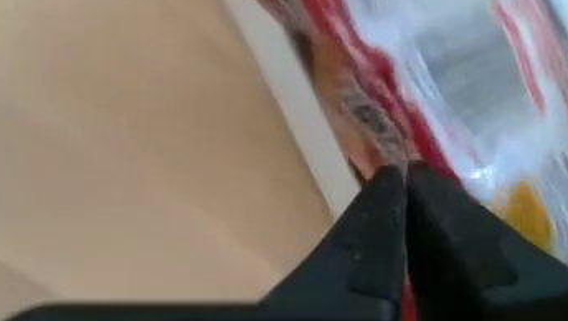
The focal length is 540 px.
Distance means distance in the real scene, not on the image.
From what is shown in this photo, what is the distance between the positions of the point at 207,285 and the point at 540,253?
0.508 feet

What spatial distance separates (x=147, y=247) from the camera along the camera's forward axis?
19.5cm

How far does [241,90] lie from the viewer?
19.5cm

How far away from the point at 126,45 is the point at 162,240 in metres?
0.07

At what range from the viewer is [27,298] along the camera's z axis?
18.6 centimetres

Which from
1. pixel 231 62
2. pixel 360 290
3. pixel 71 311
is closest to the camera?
pixel 71 311

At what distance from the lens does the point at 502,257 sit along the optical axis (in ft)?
0.21

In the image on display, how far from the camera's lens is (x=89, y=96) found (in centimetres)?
17.9

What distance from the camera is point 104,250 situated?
191 mm

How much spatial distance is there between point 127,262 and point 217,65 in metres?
0.07

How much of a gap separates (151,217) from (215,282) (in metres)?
0.03

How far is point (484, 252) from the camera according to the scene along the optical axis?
0.07m

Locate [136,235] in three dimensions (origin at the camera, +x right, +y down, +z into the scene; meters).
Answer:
(-0.049, 0.025, 0.193)

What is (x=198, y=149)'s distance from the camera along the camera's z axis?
0.637ft

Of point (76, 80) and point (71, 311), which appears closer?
point (71, 311)

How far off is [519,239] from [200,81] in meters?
0.14

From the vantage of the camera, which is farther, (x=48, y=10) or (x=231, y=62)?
(x=231, y=62)

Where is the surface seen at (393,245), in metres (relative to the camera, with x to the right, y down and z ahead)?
(0.015, 0.011, 0.072)

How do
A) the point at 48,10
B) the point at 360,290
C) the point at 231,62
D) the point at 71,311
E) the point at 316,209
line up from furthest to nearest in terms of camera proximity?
1. the point at 316,209
2. the point at 231,62
3. the point at 48,10
4. the point at 360,290
5. the point at 71,311

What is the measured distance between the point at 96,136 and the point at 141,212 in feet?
0.10

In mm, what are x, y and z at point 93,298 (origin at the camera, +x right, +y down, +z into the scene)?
(-63, 45, 193)

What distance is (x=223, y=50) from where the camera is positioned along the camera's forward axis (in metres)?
0.19
